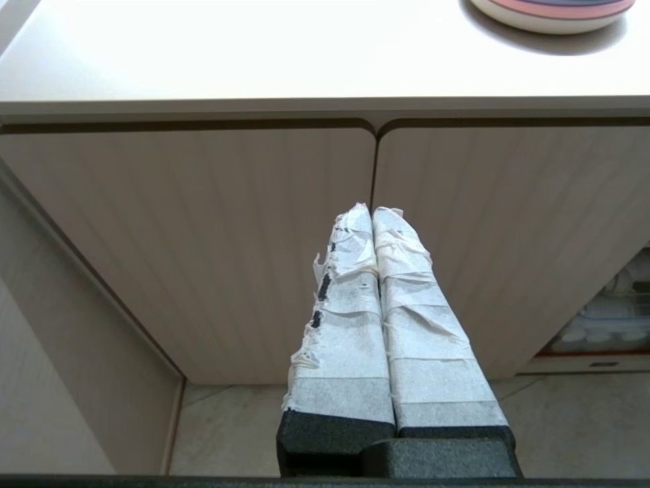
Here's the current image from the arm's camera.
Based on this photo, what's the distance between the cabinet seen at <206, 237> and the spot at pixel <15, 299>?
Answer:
I'd say 10 inches.
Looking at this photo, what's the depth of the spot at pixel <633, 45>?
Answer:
Roughly 19 inches.
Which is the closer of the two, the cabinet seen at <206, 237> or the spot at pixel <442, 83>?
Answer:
Looks like the spot at pixel <442, 83>.
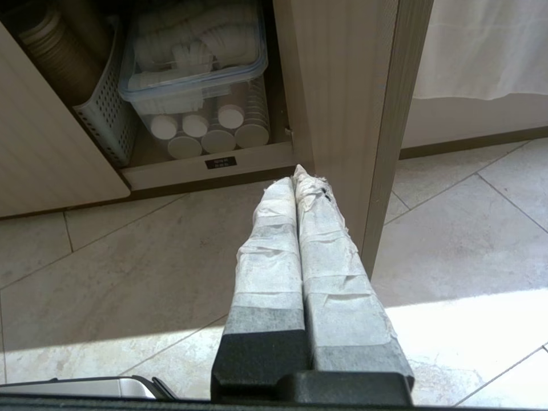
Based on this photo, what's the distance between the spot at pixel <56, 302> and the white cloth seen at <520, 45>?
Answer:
I'd say 40 inches.
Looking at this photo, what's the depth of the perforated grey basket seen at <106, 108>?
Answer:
Roughly 32 inches.
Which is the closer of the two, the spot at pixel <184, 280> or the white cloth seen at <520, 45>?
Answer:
Looks like the white cloth seen at <520, 45>.
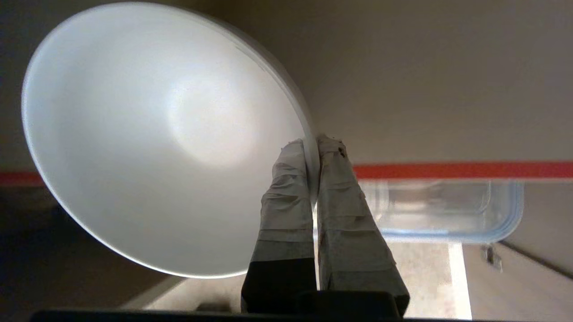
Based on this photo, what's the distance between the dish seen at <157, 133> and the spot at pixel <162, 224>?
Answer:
I'd say 2 inches.
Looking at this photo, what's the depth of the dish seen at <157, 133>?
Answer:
Roughly 6 inches.
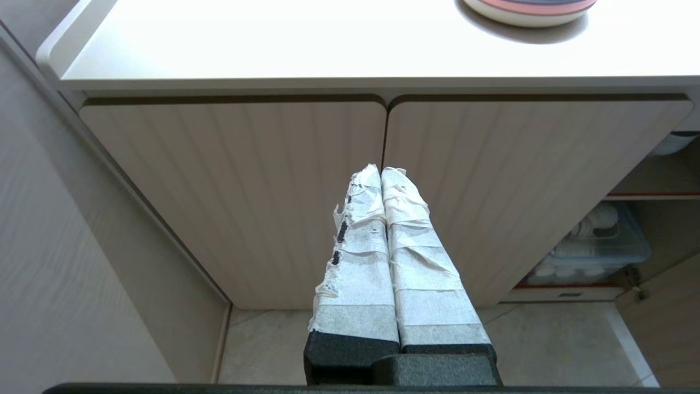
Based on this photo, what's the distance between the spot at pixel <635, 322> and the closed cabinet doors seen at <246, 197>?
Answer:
I'd say 48 inches.
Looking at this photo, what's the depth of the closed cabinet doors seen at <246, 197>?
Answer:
Roughly 25 inches.
